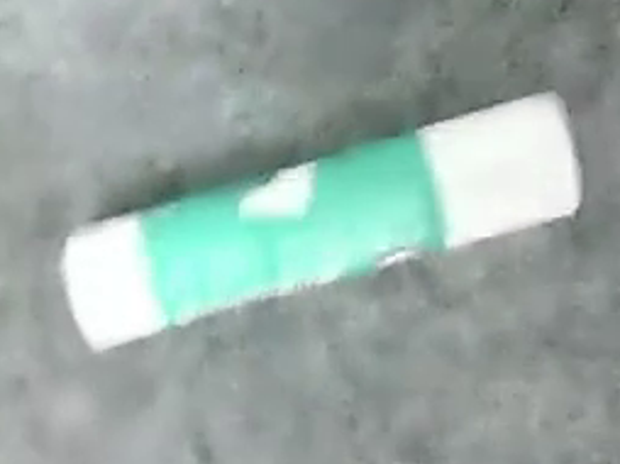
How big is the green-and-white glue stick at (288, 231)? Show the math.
Real size ~ 8.4 cm
Edges: (68, 295), (575, 148)
Apparent size = sqrt((575 - 68)**2 + (295 - 148)**2) = 528 px
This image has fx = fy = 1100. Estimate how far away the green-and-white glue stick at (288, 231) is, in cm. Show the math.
Depth = focal length * real size / apparent size = 1100 * 8.4 / 528 = 17.5 cm
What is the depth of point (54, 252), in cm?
19.6
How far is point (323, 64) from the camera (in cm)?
18.4
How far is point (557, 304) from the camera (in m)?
0.193
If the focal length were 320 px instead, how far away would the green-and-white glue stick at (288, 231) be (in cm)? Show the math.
Depth = focal length * real size / apparent size = 320 * 8.4 / 528 = 5.1 cm
